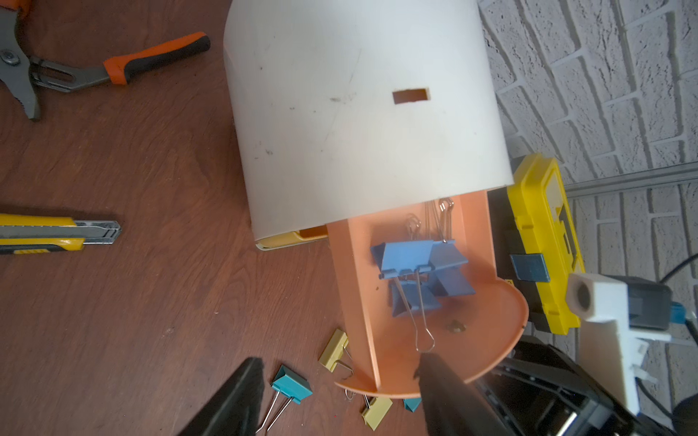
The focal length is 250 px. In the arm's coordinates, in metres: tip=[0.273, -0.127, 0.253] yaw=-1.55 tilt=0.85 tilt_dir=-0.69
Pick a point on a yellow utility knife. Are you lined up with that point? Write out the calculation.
Yellow utility knife: pixel (57, 233)
Going straight down, the gripper lands at: (220, 293)
Gap right in the picture ≈ -0.133 m
Gap up in the picture ≈ 0.059 m
Picture right, in the arm's axes = (cos(yaw), sin(yaw)) = (cos(-1.55), sin(-1.55)) = (0.021, -1.000)
Picture up, in the arm's axes = (-sin(yaw), cos(yaw)) = (1.000, 0.021)
Move = gap right · picture right + gap up · picture up = -0.133 · (0.021, -1.000) + 0.059 · (1.000, 0.021) = (0.056, 0.134) m
Target = tip + move = (0.273, -0.127) + (0.056, 0.134) = (0.329, 0.007) m
Distance to move = √(0.056² + 0.134²) = 0.145 m
Lined up (within 0.02 m)? 0.145 ≥ 0.02, so no
